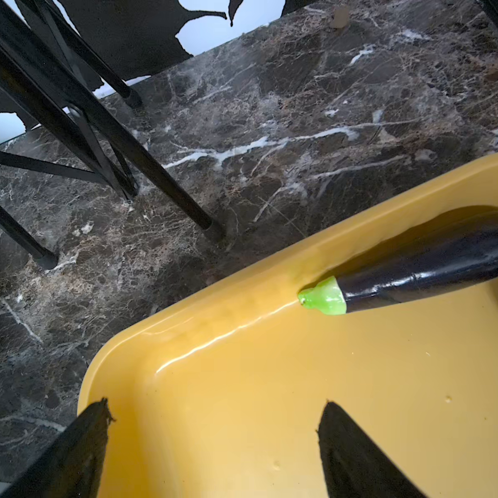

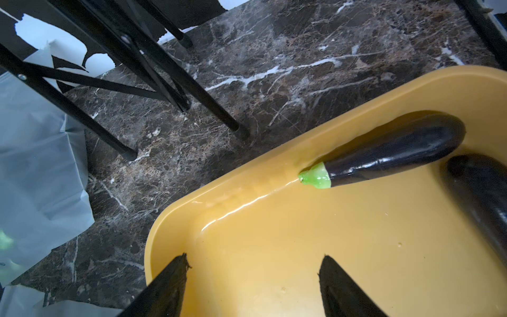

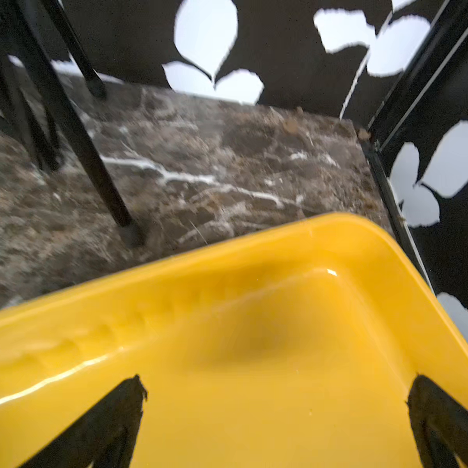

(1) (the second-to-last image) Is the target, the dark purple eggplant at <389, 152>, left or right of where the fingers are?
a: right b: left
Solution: a: right
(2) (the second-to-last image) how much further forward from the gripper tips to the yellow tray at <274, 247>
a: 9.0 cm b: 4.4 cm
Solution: a: 9.0 cm
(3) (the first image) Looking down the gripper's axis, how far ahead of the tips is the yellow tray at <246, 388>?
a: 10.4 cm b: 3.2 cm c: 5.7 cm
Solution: a: 10.4 cm
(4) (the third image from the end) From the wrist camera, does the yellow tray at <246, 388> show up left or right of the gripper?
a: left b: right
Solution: b: right
